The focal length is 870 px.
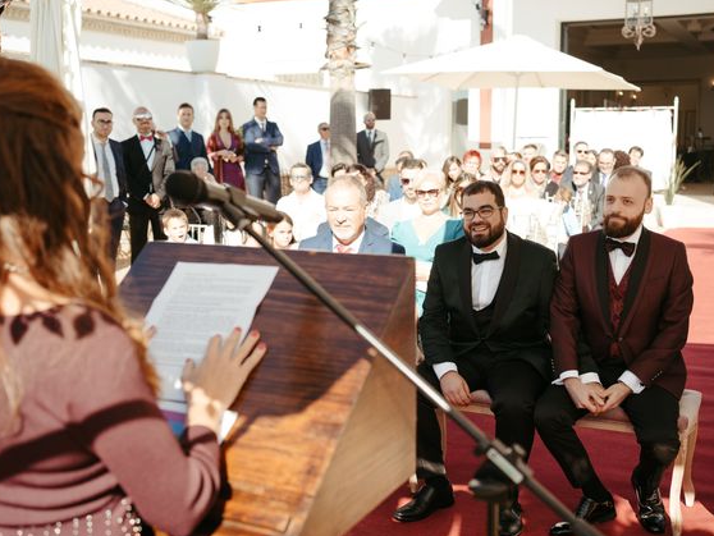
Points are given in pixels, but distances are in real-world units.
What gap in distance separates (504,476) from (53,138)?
1015 millimetres

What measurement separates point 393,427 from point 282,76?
68.3 ft

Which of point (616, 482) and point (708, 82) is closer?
point (616, 482)

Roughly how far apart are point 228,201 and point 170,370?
15.3 inches

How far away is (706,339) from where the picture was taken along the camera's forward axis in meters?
7.38

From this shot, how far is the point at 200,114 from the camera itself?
1503cm

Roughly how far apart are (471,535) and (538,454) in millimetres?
1101

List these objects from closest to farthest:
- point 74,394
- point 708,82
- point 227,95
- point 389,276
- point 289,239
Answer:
point 74,394
point 389,276
point 289,239
point 227,95
point 708,82

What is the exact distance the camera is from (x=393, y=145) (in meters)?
21.1

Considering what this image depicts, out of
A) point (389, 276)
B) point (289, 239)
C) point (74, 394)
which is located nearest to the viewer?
point (74, 394)

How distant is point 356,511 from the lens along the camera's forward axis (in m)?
1.75

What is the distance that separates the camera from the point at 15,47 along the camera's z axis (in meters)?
14.8

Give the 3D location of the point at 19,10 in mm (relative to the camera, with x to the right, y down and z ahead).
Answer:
(-5672, -4326, 14659)

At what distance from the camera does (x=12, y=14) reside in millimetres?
14541

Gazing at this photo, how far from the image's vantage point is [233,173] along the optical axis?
1207cm

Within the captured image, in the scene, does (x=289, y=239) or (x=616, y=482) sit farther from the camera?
(x=289, y=239)

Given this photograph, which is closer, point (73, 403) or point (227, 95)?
point (73, 403)

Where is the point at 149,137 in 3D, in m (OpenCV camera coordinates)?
(-2.36, -1.48, 9.87)

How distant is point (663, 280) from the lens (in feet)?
13.4

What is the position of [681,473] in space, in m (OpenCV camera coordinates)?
(1.47, 0.93, 3.93)

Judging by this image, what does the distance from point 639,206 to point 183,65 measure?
17.3 m

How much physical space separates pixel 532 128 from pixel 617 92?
957cm

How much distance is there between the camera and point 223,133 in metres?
12.0
